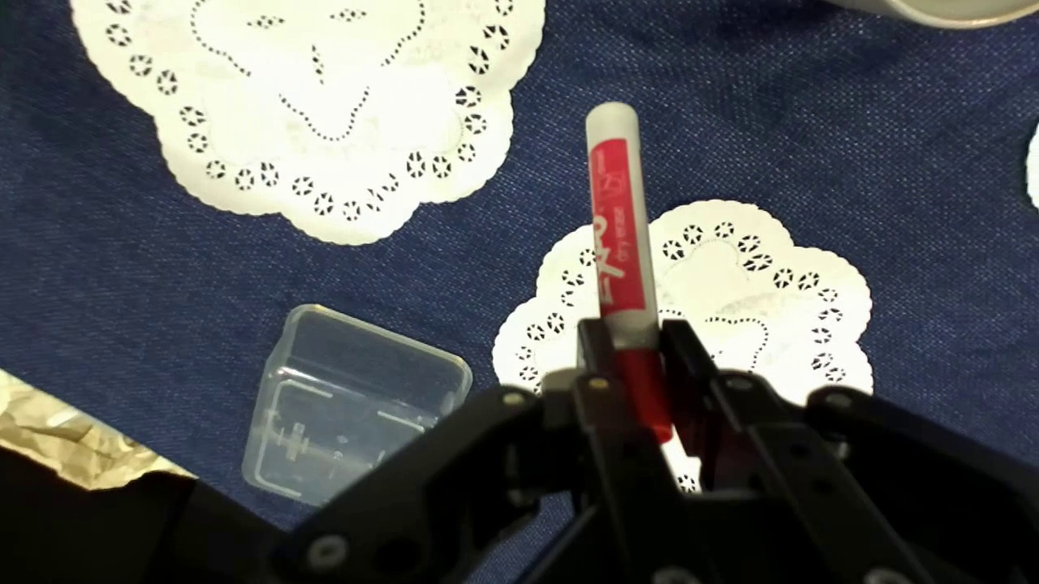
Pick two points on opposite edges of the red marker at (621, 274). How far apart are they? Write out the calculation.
Real size ≈ 1.6 cm
Edge pixels: (597, 277), (652, 271)
Size in pixels = √((652 − 597)² + (277 − 271)²) = 55 px
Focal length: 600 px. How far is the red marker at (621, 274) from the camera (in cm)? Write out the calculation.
Depth = focal length × real size / size in pixels = 600 × 1.6 / 55 = 17.5 cm
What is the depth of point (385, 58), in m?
0.317
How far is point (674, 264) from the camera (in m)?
0.366
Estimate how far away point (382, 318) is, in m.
0.399
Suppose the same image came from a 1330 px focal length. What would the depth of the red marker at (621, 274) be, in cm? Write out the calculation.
Depth = focal length × real size / size in pixels = 1330 × 1.6 / 55 = 38.7 cm
